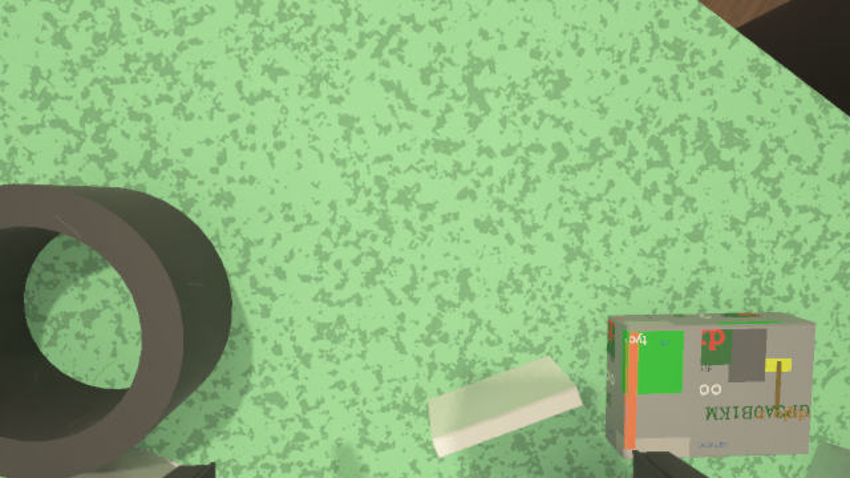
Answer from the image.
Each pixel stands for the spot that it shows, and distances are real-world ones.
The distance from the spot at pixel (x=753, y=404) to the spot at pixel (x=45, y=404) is 29.2 cm.
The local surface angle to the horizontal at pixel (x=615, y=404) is 90 deg.
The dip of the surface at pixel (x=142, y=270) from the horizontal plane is 0 deg.
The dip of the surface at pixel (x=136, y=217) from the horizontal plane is 90 deg.
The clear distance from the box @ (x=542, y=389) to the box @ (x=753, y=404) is 2.4 cm.
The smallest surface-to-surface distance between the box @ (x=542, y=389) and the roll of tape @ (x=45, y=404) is 9.4 cm.
